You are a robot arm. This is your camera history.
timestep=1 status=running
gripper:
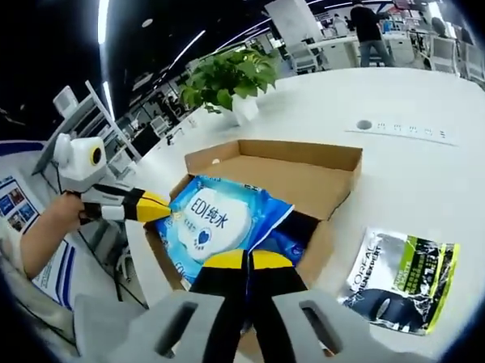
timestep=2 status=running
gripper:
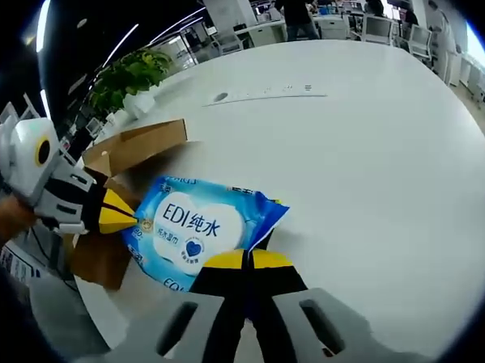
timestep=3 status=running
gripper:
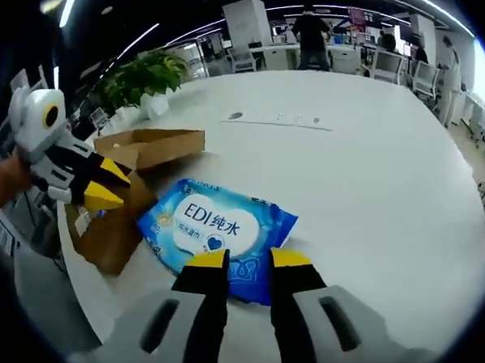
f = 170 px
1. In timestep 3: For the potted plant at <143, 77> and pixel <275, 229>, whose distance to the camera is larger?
The potted plant at <143, 77>
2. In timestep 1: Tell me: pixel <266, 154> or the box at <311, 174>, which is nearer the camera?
The box at <311, 174>
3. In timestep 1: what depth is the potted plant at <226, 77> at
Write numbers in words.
Nineteen inches
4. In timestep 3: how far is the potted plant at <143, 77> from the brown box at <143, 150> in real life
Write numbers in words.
Twenty-one inches
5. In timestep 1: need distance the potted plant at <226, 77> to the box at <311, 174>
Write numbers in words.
Eighteen inches
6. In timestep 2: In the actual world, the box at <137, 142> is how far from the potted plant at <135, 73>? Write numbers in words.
Eighteen inches
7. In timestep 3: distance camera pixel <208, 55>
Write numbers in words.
One hundred eighty-six inches
